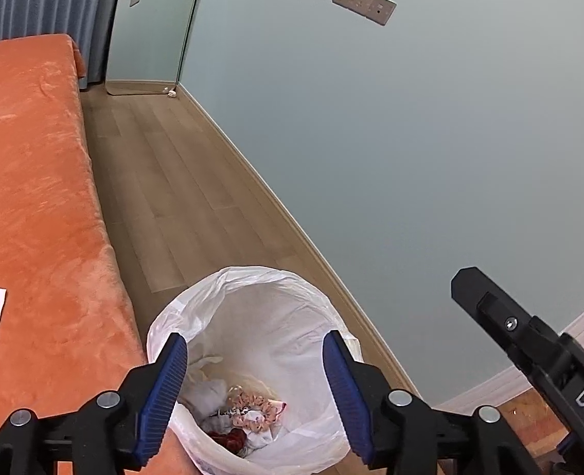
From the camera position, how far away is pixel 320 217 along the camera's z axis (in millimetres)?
1183

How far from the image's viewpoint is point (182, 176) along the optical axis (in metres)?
1.301

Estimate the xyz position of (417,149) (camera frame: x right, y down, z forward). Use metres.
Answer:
(0.368, -0.257, 0.852)

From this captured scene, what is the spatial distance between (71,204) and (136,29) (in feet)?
5.623

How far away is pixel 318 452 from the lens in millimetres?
280

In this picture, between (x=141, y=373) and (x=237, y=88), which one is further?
(x=237, y=88)

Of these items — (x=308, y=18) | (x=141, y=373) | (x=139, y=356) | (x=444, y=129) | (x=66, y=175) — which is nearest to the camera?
(x=141, y=373)

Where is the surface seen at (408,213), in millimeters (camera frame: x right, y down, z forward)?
(353, -75, 916)

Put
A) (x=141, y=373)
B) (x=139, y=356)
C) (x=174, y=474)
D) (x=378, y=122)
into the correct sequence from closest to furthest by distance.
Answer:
(x=141, y=373) < (x=174, y=474) < (x=139, y=356) < (x=378, y=122)

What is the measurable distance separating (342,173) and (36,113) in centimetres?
92.7

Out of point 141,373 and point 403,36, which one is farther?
point 403,36

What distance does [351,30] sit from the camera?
2.945 ft

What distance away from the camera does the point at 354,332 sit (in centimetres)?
108.4

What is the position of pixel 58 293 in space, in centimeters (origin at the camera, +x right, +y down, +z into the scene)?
(-26.5, 6.1, 28.8)

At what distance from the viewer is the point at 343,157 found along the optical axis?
1.056 metres

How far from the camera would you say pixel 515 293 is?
0.689 metres

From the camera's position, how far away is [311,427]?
0.351m

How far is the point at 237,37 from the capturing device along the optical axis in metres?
1.330

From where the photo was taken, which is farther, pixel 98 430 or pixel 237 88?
pixel 237 88

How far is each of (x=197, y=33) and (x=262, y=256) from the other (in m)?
1.457

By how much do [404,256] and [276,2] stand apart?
1.151 m

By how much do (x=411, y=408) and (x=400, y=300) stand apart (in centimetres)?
97.2

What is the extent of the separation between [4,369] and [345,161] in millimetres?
1049
